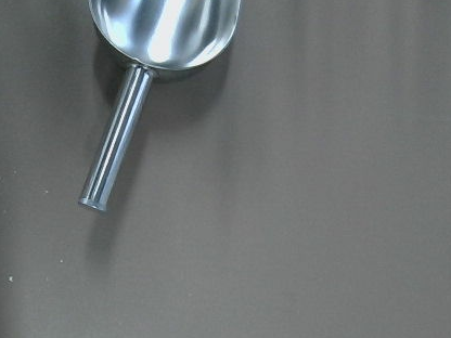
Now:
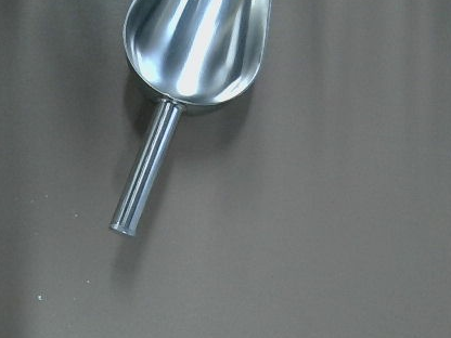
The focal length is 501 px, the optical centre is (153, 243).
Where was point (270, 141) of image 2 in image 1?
[249, 109]
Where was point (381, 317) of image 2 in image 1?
[367, 291]
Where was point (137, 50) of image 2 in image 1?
[104, 13]
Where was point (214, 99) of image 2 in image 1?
[188, 63]
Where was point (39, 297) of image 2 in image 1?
[10, 278]
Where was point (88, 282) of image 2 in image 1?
[61, 261]
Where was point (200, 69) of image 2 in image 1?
[172, 35]
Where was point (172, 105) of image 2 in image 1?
[143, 71]
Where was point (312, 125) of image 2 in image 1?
[293, 91]
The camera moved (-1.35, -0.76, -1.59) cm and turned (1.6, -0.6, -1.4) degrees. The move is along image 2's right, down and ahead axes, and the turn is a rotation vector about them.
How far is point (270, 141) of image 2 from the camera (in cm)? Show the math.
In image 1: (249, 109)
Lens distortion: small
With the camera's turn undone = (249, 109) rotated by (-1.6, 0.6, 1.4) degrees = (257, 126)
Parallax in y = 126 - 141 = -15 px
Pixels from centre = 126 - 243 = -117 px
Depth = (focal length * move down - pixels from centre * move ahead) / parallax = (501 * (-0.76) - (-117) * (-1.59)) / (-15) = (-380.76 - 186.03) / (-15) = -566.79 / (-15) = 37.8 cm
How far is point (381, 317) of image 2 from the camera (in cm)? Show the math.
In image 1: (367, 291)
Lens distortion: small
With the camera's turn undone = (367, 291) rotated by (-1.6, 0.6, 1.4) degrees = (373, 311)
Parallax in x = 373 - 381 = -8 px, too small to triangulate
Estimated depth ~ 39.4 cm
